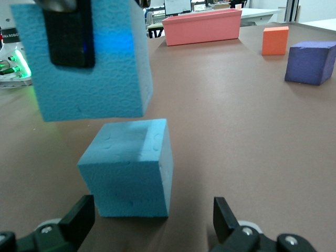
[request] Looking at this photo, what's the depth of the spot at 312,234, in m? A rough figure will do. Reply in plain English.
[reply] The distance from the camera to the spot at 312,234 is 0.14 m.
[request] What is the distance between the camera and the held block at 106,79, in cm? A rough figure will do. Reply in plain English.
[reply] In this image, the depth of the held block at 106,79 is roughly 11 cm.
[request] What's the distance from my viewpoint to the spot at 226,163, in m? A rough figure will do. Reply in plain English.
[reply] The range from the camera to the spot at 226,163 is 0.21 m.
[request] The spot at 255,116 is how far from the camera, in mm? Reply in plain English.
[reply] The depth of the spot at 255,116 is 290 mm.
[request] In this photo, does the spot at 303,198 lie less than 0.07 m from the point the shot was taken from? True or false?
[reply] false
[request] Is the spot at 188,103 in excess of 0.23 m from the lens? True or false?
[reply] true
